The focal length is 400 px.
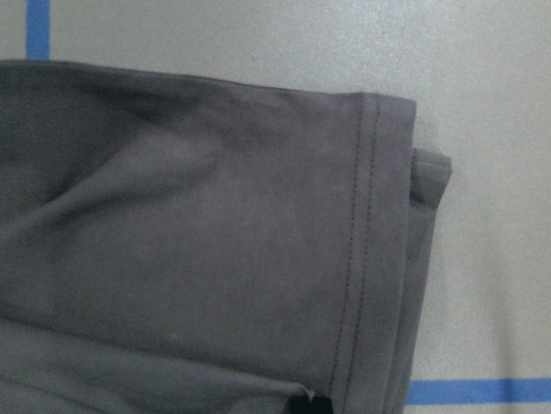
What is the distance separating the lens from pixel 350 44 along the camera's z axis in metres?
0.166

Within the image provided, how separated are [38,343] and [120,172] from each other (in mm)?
74

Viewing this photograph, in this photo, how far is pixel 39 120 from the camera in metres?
0.162

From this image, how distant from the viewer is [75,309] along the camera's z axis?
0.159 metres

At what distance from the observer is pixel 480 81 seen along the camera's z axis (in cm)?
16.7

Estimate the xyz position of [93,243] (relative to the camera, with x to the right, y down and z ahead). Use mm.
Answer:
(-74, 15, 160)

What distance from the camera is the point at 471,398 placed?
0.161 m

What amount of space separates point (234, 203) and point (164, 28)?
7.9 centimetres

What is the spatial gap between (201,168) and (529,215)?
0.136m

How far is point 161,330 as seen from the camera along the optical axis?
15.7cm

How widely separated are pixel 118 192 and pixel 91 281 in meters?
0.037

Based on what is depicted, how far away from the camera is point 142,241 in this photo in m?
0.160

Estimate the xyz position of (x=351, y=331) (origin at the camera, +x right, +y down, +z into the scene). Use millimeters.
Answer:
(29, 49, 154)

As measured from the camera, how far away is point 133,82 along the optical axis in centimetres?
16.1

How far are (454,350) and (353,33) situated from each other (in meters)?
0.137

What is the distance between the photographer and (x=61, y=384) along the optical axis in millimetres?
155

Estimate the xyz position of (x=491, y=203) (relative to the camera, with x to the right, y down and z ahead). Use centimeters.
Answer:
(8.9, -0.1, 16.4)

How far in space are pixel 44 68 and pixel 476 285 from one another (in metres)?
0.196
